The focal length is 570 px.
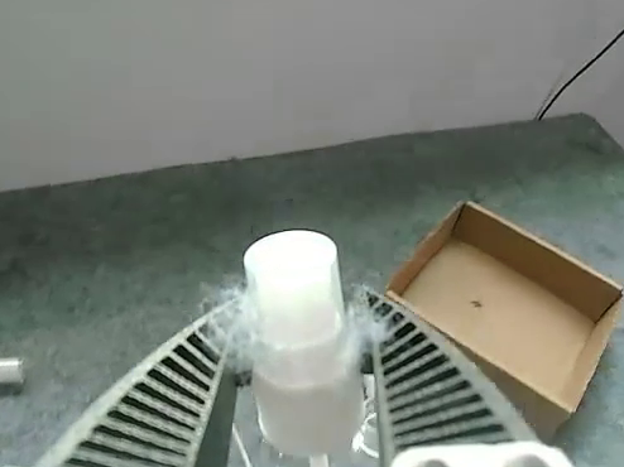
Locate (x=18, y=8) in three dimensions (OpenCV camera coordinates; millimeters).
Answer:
(-216, -166, 410)

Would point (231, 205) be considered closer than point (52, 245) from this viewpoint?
No

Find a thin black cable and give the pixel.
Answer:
(617, 39)

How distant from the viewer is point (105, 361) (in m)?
0.41

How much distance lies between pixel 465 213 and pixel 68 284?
1.168 ft

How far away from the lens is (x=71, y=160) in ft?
1.70

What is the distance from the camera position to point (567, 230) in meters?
0.60

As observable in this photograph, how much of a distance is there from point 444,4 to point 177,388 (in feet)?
1.79

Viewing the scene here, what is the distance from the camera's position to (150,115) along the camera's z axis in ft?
1.70

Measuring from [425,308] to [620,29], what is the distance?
0.46m

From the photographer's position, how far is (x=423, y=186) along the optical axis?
2.003ft

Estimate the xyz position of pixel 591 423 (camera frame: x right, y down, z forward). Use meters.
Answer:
(0.209, 0.142, 0.438)

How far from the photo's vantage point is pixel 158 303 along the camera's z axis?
1.477 feet

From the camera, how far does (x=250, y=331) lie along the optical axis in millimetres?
116

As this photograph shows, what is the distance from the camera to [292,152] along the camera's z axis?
61.5 centimetres

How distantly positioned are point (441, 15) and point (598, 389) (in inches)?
14.57

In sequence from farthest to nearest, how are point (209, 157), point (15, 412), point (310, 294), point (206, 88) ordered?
point (209, 157) > point (206, 88) > point (15, 412) > point (310, 294)

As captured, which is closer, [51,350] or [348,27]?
[51,350]
